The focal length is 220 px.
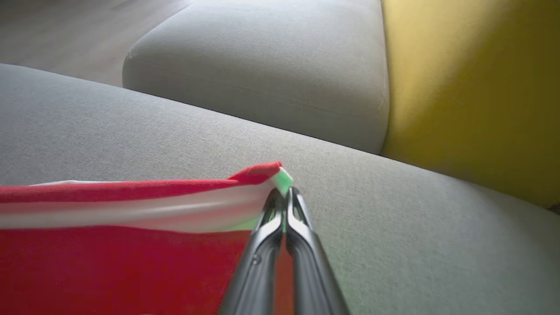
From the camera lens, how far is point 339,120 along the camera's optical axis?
394mm

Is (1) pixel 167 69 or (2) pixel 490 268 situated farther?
(1) pixel 167 69

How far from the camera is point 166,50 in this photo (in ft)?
1.320

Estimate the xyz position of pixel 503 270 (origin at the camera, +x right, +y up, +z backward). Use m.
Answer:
(0.191, -0.082, -0.175)

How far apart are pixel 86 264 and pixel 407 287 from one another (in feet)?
0.764

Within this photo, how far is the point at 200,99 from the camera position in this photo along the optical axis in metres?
0.424

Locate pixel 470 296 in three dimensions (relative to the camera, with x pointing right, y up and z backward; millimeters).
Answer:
(147, -94, -160)

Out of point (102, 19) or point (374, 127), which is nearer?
point (374, 127)

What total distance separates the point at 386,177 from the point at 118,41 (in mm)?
1797

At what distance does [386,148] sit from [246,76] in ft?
0.978

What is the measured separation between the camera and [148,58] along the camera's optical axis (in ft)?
1.329

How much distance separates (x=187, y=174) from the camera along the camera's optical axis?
21.7 centimetres

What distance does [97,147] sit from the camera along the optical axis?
24.2 centimetres

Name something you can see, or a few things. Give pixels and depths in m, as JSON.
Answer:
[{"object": "grey back cushion", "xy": [262, 74], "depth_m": 0.407}]

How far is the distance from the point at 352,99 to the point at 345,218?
0.883ft

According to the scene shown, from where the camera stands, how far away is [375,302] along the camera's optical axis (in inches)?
6.09

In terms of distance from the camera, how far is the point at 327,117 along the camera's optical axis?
39.6 cm

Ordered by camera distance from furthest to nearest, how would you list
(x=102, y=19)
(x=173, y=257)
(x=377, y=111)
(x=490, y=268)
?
(x=102, y=19)
(x=377, y=111)
(x=490, y=268)
(x=173, y=257)
